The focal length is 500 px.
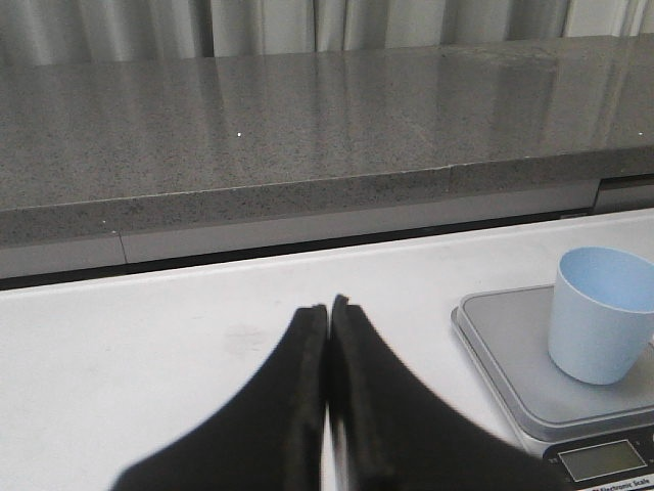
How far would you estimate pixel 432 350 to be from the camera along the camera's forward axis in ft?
1.502

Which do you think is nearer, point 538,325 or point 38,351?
point 538,325

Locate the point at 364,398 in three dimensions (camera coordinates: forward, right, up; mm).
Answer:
(78, 6, -27)

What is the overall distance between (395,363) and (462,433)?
23 mm

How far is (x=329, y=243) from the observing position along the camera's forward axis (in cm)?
60.6

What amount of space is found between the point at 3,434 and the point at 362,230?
395 mm

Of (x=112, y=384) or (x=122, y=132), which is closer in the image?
(x=112, y=384)

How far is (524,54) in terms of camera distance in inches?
42.14

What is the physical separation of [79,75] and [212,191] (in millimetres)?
575

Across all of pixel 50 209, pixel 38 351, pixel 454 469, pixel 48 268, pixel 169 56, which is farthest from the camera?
pixel 169 56

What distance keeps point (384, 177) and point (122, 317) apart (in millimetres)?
311

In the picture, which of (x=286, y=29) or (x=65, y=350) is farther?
(x=286, y=29)

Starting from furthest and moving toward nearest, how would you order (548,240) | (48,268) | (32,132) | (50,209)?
(32,132) → (548,240) → (48,268) → (50,209)

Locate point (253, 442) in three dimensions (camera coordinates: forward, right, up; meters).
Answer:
(0.066, -0.010, -0.029)

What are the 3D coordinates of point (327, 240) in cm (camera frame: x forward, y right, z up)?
(60.3, 0.0, -2.2)

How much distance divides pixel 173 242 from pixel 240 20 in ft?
2.179

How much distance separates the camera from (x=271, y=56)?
1066 millimetres

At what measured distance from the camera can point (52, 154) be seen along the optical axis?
1.981 ft

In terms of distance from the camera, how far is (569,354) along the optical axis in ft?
1.225

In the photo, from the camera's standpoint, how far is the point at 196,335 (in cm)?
47.5

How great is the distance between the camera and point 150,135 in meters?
0.661

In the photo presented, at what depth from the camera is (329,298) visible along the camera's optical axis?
52.1cm

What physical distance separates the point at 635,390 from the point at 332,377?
359 mm
